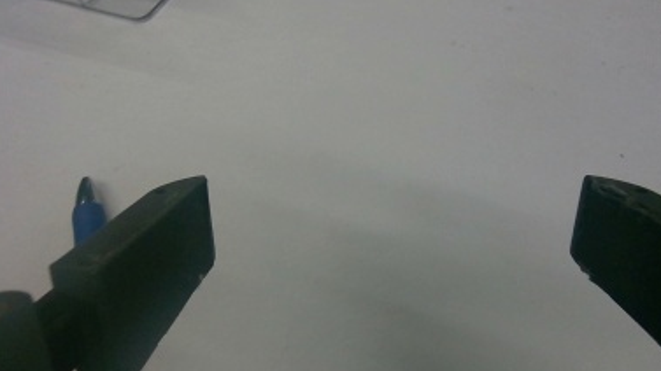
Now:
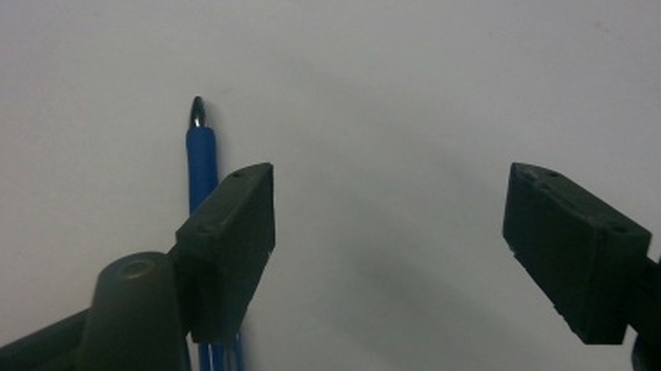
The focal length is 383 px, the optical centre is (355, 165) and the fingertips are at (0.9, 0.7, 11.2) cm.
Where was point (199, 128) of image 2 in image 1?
[85, 205]
